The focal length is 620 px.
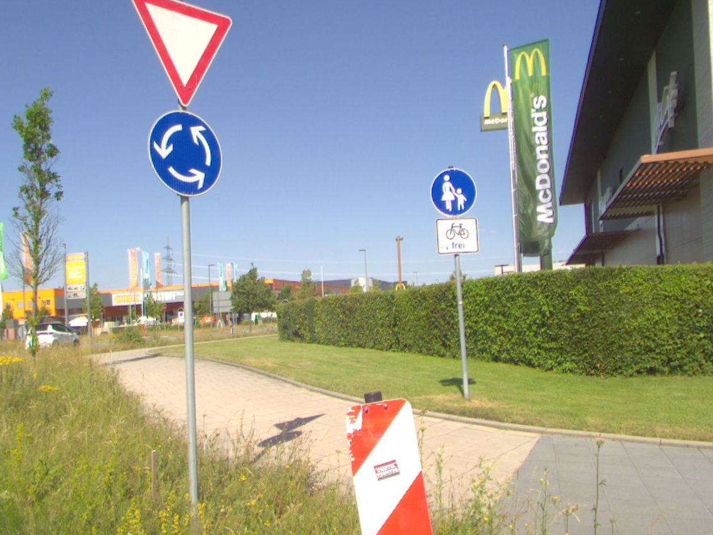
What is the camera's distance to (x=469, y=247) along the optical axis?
8114mm

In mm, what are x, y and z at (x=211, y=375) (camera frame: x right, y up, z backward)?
(-3012, -2137, -12420)

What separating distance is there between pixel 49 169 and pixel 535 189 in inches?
641

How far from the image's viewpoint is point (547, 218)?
22.8 metres

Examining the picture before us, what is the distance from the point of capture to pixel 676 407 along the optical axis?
24.6ft

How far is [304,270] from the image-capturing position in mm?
56743

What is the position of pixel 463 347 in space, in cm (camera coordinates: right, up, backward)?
(227, -167, -1354)

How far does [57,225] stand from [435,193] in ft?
32.0

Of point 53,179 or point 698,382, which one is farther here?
point 53,179

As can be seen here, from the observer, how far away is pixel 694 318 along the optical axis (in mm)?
9695

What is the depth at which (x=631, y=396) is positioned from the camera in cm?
835

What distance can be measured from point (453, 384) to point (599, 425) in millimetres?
3500

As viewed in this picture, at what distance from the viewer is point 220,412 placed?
26.0ft

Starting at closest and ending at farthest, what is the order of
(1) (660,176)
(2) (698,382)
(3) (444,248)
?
(3) (444,248)
(2) (698,382)
(1) (660,176)

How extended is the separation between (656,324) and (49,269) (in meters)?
12.4

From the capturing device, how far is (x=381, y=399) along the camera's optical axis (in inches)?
328

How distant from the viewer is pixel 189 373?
42.0 ft

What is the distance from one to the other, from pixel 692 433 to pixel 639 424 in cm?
49

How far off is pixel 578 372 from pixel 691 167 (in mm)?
7348

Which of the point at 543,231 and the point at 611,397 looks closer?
the point at 611,397

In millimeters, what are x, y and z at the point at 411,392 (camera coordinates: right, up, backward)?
(780, -1753, -9073)

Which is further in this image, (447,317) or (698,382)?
(447,317)

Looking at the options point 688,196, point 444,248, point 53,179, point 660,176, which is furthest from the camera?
point 688,196
